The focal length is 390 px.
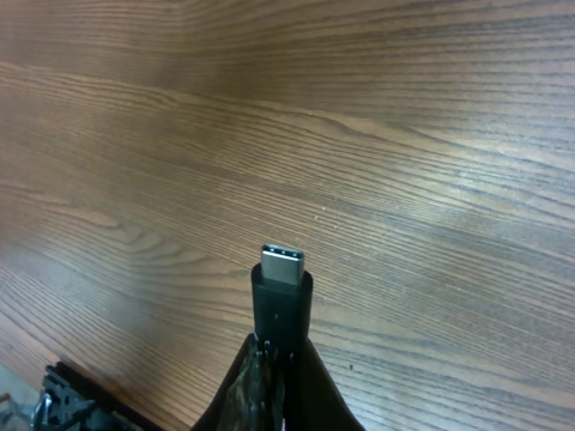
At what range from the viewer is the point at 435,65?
0.310 m

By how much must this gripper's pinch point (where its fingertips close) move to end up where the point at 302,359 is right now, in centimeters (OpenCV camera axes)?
(0.3, -0.5, -1.6)

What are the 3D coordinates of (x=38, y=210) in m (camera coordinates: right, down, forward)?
(-0.343, -0.007, 0.534)

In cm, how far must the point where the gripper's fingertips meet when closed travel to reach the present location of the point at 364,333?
25.6

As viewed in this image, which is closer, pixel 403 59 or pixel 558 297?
pixel 558 297

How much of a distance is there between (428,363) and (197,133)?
312 mm

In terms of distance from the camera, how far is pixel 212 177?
405 mm

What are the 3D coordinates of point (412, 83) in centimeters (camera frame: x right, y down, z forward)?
(10.3, -10.9, 31.8)

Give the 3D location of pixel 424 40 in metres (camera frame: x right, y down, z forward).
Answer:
(0.112, -0.143, 0.314)

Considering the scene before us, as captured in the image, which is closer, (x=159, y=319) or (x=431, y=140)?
(x=431, y=140)

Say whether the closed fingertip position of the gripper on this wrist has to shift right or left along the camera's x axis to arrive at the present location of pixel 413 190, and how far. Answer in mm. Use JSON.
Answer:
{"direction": "right", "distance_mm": 103}

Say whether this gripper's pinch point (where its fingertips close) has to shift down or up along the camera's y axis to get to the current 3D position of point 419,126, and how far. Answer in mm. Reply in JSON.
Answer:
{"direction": "up", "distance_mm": 107}

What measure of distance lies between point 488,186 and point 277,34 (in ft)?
0.778

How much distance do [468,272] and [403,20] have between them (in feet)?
0.696

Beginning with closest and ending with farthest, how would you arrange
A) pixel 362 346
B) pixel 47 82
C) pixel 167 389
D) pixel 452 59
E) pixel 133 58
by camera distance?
pixel 452 59, pixel 362 346, pixel 167 389, pixel 133 58, pixel 47 82

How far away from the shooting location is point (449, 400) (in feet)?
0.994

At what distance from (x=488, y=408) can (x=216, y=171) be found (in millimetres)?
316

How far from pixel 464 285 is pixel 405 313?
0.051 meters

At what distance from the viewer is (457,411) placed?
0.301 m

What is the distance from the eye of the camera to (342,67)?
0.344 metres

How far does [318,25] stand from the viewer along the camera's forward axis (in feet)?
1.164

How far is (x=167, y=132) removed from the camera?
433mm

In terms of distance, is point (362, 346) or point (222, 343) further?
point (222, 343)

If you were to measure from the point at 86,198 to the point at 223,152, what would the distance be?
213 mm

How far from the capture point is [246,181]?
0.387 metres

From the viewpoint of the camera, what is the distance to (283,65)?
370mm

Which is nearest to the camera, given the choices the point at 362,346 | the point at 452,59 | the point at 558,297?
the point at 558,297
